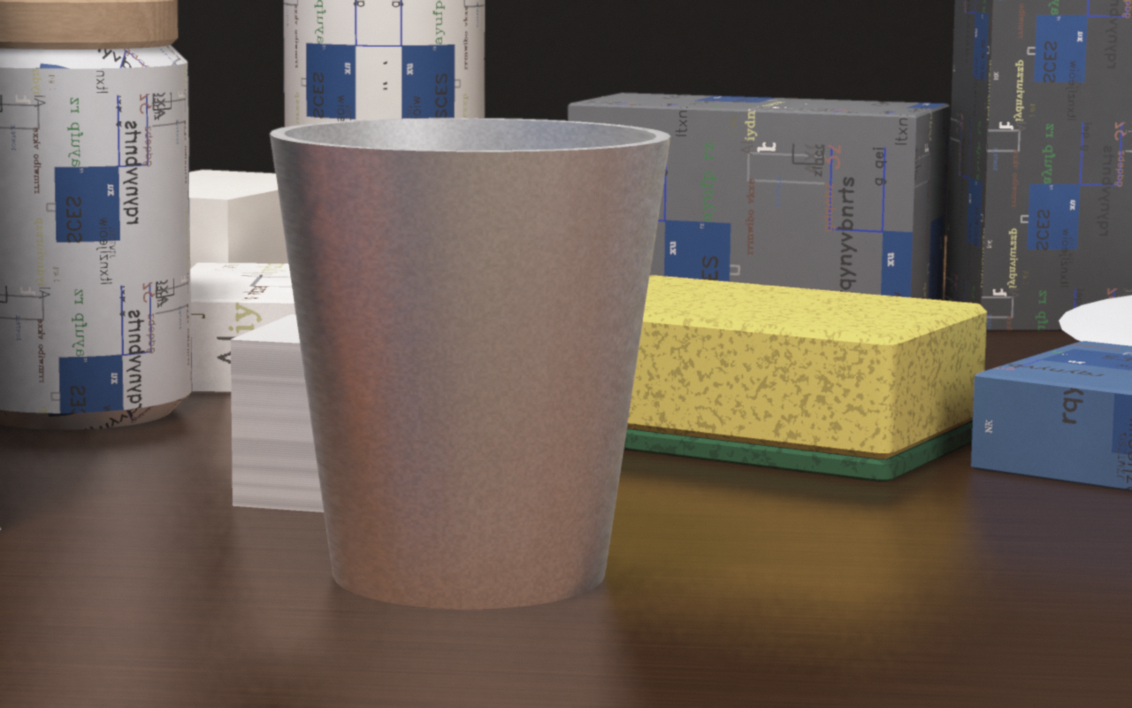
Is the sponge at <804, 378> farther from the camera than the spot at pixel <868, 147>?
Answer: No.
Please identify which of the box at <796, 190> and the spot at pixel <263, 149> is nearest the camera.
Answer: The box at <796, 190>.
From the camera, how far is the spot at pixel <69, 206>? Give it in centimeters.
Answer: 71.3 centimetres.
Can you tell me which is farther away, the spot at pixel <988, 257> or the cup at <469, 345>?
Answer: The spot at pixel <988, 257>.
